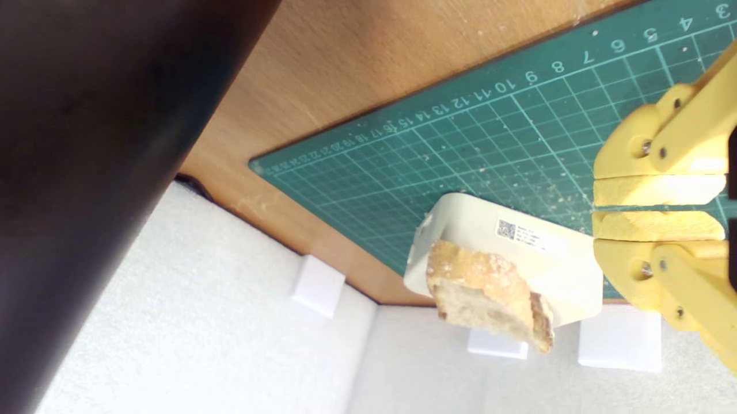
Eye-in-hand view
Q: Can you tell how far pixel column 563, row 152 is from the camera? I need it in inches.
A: 10.8 in.
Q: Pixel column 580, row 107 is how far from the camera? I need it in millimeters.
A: 240 mm.
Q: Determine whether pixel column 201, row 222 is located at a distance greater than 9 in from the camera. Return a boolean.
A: True
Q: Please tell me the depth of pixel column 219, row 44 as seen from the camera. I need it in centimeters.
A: 14.4 cm.
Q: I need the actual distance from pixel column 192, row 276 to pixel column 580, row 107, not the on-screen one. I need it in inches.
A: 16.8 in.
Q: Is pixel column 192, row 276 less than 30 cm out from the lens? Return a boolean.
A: False
